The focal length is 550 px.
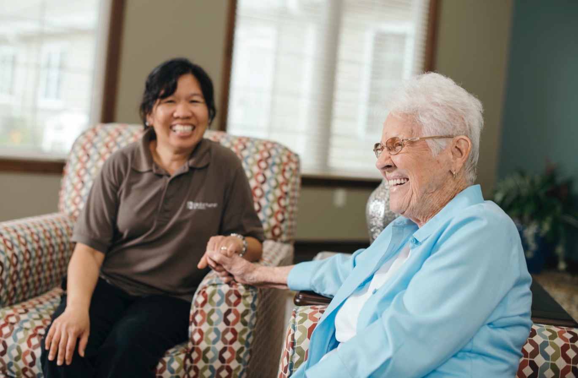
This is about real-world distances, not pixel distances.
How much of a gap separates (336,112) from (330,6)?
2.71 ft

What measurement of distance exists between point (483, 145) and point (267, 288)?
3.94 metres

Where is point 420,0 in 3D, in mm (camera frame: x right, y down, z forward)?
(1102, -1580, 4586)

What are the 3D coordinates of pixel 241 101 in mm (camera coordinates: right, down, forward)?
(-359, -661, 4117)

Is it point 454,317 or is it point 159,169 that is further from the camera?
point 159,169

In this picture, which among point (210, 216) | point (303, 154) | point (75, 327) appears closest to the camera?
point (75, 327)

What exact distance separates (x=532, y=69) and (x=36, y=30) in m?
4.06

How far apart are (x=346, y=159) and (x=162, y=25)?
5.88ft

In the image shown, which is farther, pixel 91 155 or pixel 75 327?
pixel 91 155

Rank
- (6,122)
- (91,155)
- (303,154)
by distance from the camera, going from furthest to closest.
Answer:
(303,154), (6,122), (91,155)

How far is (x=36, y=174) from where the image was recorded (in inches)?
133

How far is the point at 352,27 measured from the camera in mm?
4391

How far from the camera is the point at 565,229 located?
445 centimetres

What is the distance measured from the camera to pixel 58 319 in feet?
4.75

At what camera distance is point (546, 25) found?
4.86 metres

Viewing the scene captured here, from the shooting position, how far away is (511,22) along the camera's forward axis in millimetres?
5027

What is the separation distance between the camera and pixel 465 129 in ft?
3.57

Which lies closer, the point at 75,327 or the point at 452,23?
the point at 75,327

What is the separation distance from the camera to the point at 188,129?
1775mm

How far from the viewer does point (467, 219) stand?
98 cm

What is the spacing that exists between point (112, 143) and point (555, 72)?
4058mm

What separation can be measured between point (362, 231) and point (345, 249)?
21 cm

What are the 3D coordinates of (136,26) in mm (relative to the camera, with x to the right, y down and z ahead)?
(-990, -1053, 3551)
